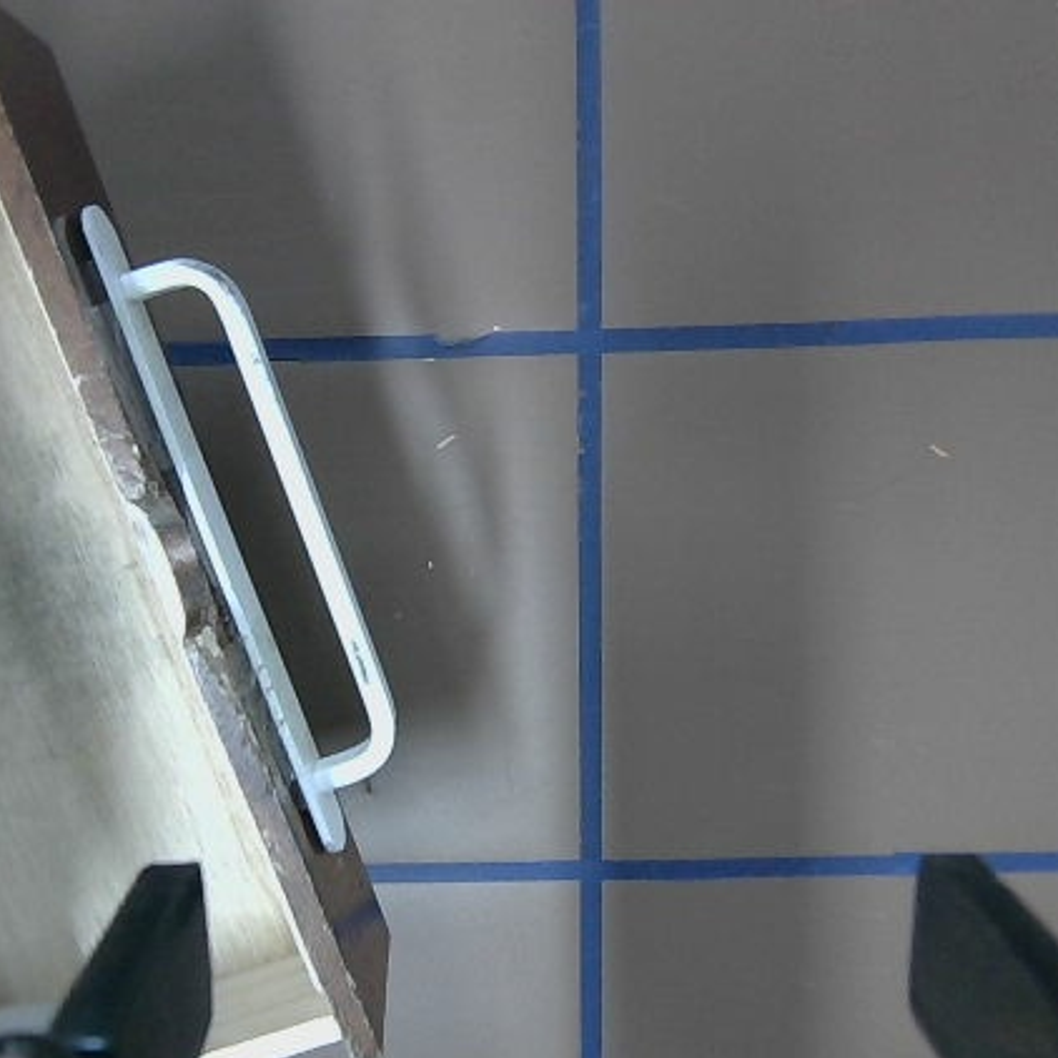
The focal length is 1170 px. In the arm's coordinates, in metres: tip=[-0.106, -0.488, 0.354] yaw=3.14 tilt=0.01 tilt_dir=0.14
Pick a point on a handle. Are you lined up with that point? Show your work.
Handle: pixel (134, 287)
Where the gripper would land: (528, 519)
Gap right in the image ≈ -0.112 m
Gap up in the image ≈ 0.090 m
Image right, in the arm's axes = (cos(yaw), sin(yaw)) = (cos(3.14), sin(3.14)) = (-1.000, 0.002)
Image up, in the arm's axes = (-sin(yaw), cos(yaw)) = (-0.002, -1.000)
Move = gap right · image right + gap up · image up = -0.112 · (-1.000, 0.002) + 0.090 · (-0.002, -1.000) = (0.112, -0.090) m
Target = tip + move = (-0.106, -0.488) + (0.112, -0.090) = (0.006, -0.578) m
Length of the move = √(0.112² + (-0.090)²) = 0.144 m
Lined up (within 0.02 m)? 0.144 ≥ 0.02, so no
